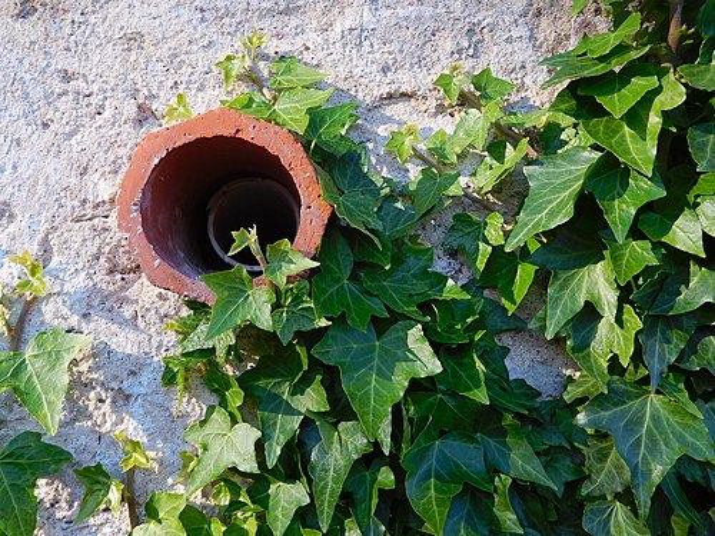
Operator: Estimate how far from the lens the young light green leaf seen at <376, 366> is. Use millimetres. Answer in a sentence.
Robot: From the viewpoint of this photo, the young light green leaf seen at <376, 366> is 539 mm away.
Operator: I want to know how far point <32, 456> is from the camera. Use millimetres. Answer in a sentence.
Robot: In camera coordinates, point <32, 456> has a depth of 544 mm.
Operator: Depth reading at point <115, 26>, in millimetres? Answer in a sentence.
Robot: From the viewpoint of this photo, point <115, 26> is 604 mm away.
